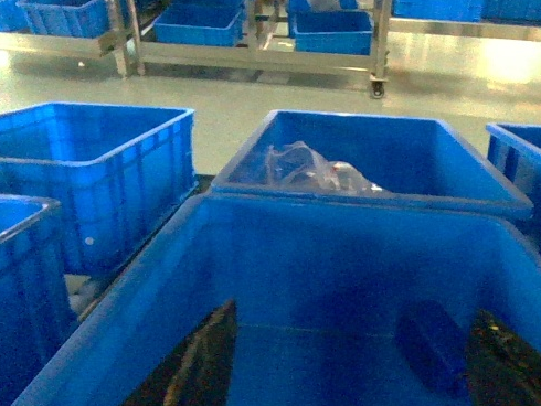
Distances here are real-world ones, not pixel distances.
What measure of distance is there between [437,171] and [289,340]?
484 millimetres

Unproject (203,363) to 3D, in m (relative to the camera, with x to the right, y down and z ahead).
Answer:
(-0.012, 0.030, 0.083)

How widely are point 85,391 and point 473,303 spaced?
37.3 cm

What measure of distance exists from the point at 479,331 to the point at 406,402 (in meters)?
0.367

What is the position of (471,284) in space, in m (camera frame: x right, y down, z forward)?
(0.212, 0.085, 0.445)

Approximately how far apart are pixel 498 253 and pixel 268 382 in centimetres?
26.0

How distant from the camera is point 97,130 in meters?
1.002

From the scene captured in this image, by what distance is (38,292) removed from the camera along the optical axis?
0.432 m

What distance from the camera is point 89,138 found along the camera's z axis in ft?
3.316

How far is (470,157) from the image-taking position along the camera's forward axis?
636mm

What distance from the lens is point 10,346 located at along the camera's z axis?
399 millimetres

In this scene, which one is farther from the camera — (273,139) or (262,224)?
(273,139)

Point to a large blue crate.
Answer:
(337, 222)

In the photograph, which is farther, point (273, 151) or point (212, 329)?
point (273, 151)

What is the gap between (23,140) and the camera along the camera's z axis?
91.2 centimetres

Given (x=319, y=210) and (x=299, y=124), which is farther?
(x=299, y=124)

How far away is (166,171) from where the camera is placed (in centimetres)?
83.2

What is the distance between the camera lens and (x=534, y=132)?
84.0 cm
